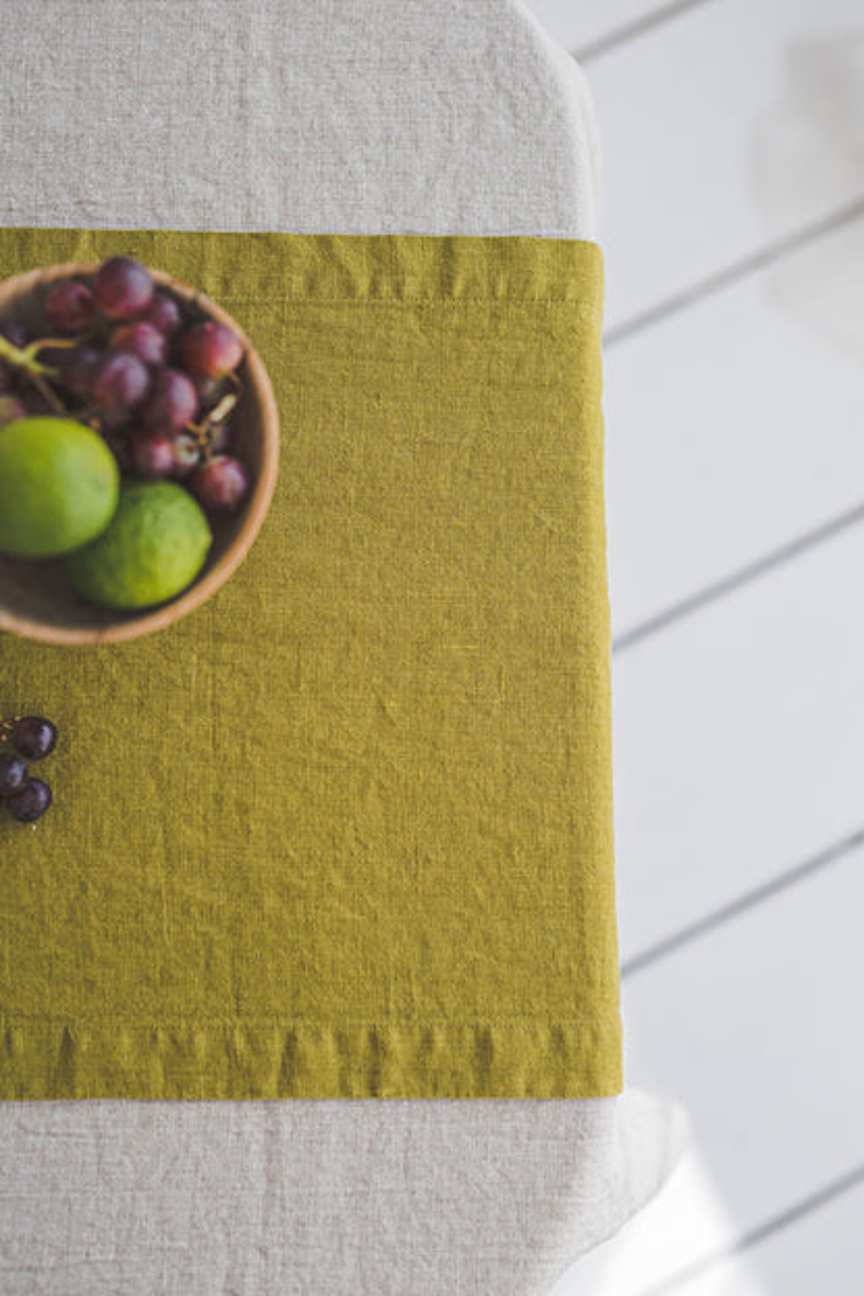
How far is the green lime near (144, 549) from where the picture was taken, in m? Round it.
0.56
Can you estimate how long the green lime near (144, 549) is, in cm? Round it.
6
